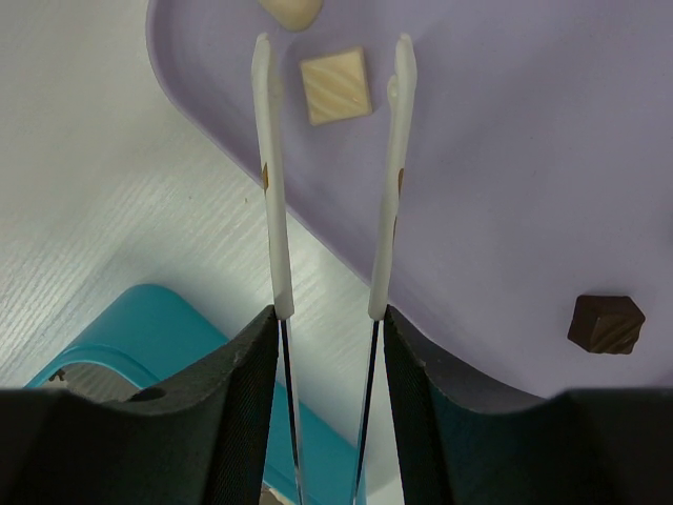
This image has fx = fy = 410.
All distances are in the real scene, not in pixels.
As the crow flies, the spot at (489,56) to the spot at (654,305) is 153 millimetres.
As the crow flies, the spot at (228,189) to the spot at (470,325) is 139 millimetres.
As the crow flies, the spot at (250,304) to the spot at (207,206) is 55 millimetres.
In terms of distance to the camera, between the spot at (470,325) and the spot at (489,56) the larger belongs to the spot at (470,325).
